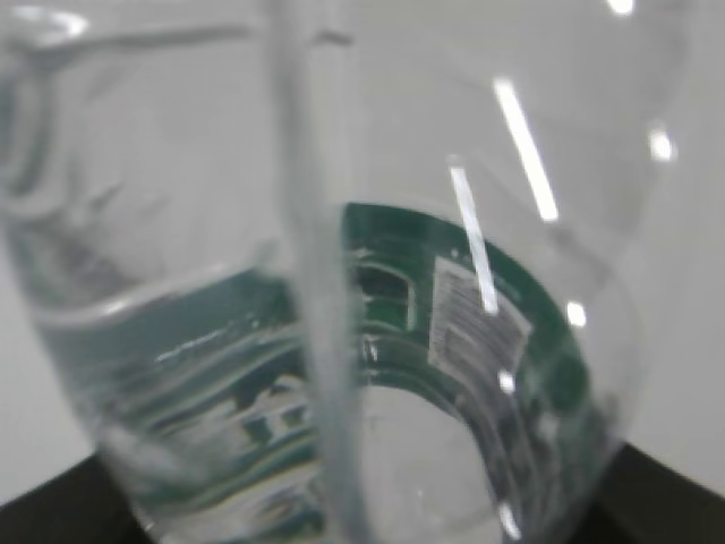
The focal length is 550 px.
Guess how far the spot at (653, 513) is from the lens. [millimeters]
~63 millimeters
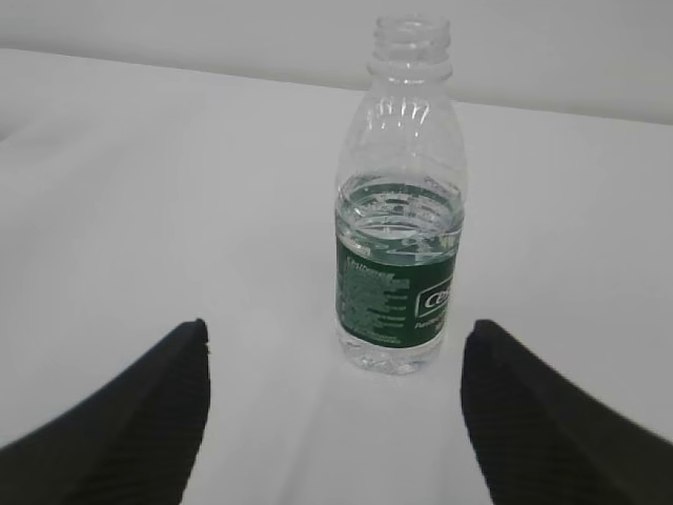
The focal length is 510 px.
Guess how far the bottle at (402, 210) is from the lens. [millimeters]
~231 millimeters
